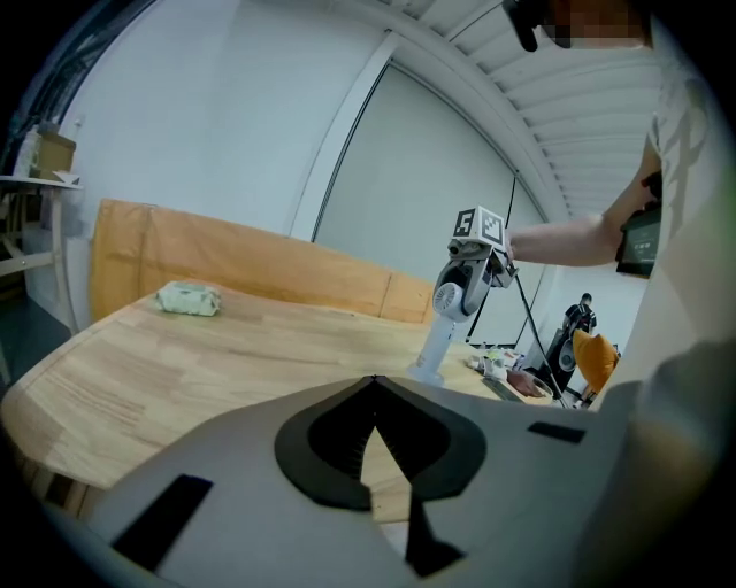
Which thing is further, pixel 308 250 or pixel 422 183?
pixel 422 183

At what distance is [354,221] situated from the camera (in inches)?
40.79

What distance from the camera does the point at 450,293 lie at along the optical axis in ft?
0.911

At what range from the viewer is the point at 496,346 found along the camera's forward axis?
2.032 m

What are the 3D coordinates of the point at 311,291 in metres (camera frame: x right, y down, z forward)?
(-0.272, -0.006, 0.770)

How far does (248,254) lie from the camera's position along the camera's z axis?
24.78 inches

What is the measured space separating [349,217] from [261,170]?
1.806 feet

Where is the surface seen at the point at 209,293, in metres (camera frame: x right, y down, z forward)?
(-0.448, 0.003, 0.383)

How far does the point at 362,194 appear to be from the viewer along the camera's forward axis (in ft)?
3.302

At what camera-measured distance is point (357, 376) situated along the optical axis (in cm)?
38.6

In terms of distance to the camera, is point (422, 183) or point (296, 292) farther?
point (422, 183)

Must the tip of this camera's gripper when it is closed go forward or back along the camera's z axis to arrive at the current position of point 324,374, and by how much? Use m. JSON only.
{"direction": "forward", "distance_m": 0.242}

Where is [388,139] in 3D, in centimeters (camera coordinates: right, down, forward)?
(12.0, -104.5, 95.2)

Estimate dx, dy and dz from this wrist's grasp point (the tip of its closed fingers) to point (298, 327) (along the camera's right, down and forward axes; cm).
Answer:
(-23.9, 6.1, 41.7)

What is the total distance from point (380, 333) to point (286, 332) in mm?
367

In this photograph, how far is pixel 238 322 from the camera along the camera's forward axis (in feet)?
1.375

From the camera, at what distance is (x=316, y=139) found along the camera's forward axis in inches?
25.43

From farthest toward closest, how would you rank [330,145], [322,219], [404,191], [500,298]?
[500,298]
[404,191]
[322,219]
[330,145]

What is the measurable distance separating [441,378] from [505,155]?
2.259 meters

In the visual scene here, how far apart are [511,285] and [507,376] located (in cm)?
179.5

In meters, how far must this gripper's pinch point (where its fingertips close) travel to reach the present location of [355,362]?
0.360

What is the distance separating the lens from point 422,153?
1.051 meters

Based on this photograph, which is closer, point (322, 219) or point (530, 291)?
point (322, 219)

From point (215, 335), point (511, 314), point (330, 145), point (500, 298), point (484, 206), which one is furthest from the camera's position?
point (511, 314)

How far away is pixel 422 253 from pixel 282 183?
1.010 metres

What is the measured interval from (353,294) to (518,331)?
9.438 ft

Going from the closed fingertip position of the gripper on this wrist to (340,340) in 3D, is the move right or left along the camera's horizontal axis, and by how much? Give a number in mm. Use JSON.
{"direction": "left", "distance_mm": 102}
